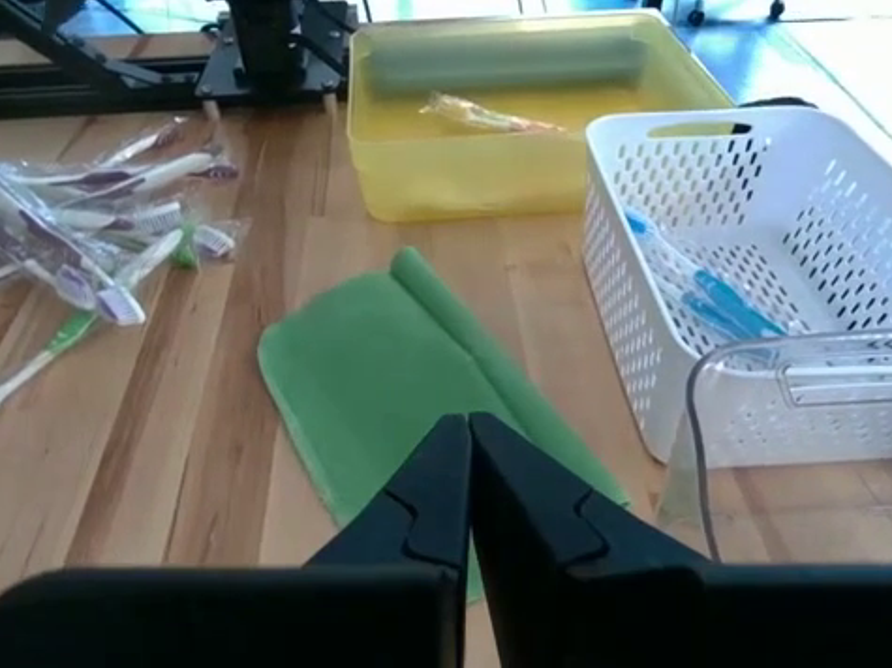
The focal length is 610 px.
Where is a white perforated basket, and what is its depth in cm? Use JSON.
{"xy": [778, 199], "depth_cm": 37.9}
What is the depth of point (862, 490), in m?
0.276
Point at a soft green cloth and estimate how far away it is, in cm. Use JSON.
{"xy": [382, 359], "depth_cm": 33.0}
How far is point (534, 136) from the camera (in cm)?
37.8
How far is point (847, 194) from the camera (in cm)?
33.2
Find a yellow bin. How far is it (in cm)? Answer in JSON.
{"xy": [558, 70], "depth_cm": 52.6}
